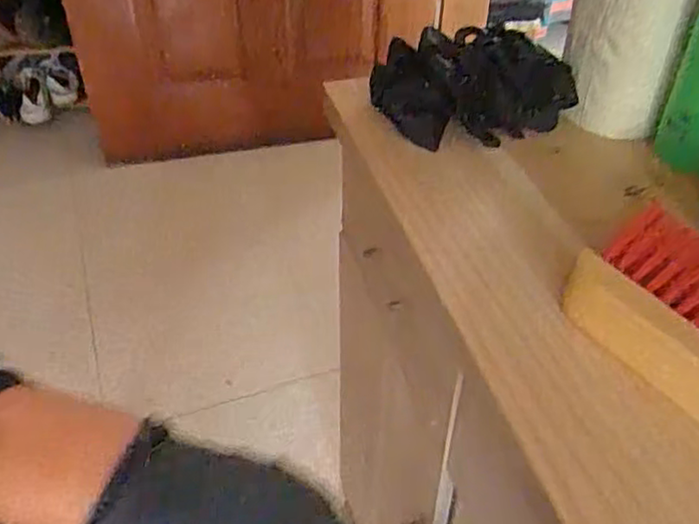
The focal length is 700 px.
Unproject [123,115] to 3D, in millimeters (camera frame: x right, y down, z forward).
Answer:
(-607, -393, 1876)

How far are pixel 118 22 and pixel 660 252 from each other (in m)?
1.641

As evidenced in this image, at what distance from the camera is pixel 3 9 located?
172.4cm

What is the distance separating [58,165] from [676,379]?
75.19 inches

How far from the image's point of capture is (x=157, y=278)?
6.663ft

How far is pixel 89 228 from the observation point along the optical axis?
2.009 m

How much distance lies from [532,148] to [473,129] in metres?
0.047

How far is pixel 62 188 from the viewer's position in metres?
1.977

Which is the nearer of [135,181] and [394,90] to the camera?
[394,90]

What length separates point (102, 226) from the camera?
6.558ft

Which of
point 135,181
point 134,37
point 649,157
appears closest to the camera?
point 649,157

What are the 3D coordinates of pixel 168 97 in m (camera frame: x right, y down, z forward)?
(-0.473, -0.430, 1.825)

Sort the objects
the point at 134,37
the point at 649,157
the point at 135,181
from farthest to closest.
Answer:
the point at 135,181
the point at 134,37
the point at 649,157

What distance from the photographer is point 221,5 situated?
1704 millimetres

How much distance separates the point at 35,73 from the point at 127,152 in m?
0.299

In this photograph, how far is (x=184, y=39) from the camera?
1.769 m

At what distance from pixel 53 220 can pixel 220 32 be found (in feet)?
2.437

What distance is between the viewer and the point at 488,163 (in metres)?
0.513

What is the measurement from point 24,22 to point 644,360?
182.0cm

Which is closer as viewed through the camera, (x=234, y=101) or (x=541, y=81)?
(x=541, y=81)

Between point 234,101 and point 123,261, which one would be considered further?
point 123,261

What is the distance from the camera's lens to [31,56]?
70.57 inches

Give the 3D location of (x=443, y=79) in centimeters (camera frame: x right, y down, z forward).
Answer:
(7.0, -13.6, 52.4)
